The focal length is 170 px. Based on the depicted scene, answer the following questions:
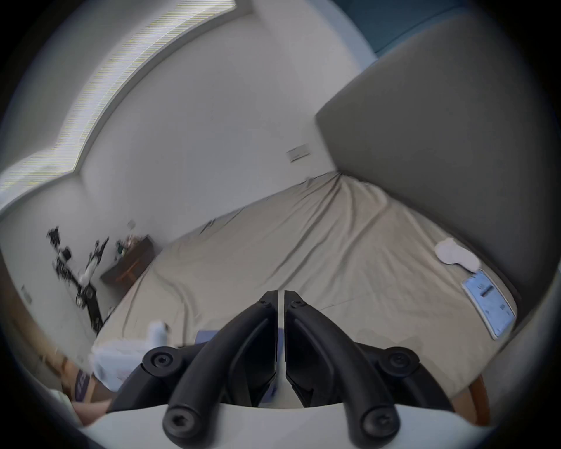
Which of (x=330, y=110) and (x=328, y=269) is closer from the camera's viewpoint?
(x=328, y=269)

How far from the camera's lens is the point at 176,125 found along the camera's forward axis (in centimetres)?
118.0

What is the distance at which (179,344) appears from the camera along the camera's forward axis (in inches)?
14.92

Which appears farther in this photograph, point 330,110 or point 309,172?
point 309,172

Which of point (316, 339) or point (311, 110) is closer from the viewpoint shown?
point (316, 339)

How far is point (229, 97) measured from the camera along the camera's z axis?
110.9cm

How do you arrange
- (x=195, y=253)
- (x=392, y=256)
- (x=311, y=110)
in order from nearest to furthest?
(x=392, y=256)
(x=195, y=253)
(x=311, y=110)

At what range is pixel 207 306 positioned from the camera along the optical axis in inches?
20.01

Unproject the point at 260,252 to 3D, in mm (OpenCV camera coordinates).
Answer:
(-87, 117, 704)

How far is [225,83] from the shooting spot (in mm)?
1044

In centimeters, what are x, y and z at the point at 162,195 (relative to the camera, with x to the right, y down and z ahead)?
(-126.5, -31.5, 146.9)

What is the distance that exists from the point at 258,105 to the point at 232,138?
0.36m

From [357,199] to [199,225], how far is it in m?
1.53

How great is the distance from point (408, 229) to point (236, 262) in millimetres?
672

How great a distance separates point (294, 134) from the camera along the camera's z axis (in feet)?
4.16

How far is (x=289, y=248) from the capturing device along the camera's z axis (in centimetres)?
62.7

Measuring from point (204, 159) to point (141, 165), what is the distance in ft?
2.68

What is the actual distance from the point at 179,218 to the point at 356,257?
5.748 feet

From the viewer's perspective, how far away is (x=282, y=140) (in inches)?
50.85

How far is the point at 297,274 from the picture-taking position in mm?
487

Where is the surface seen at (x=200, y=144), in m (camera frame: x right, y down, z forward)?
(-0.726, -0.725, 1.277)

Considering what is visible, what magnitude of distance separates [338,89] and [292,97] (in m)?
0.42

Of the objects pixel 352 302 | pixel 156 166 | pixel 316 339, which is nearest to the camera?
pixel 316 339
